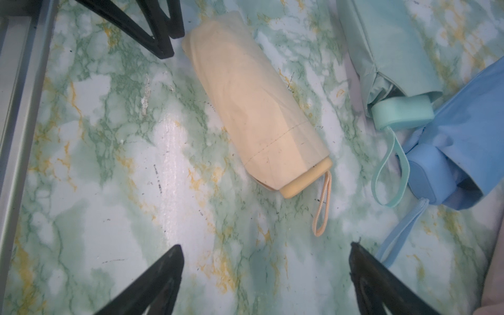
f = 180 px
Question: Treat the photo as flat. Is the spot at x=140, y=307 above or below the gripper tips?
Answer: Below.

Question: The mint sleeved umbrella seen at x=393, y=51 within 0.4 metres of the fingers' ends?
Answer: Yes.

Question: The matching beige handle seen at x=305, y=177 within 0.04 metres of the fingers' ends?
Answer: No.

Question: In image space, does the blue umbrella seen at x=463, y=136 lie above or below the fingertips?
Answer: Above.

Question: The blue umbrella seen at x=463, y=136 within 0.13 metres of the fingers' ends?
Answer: No.

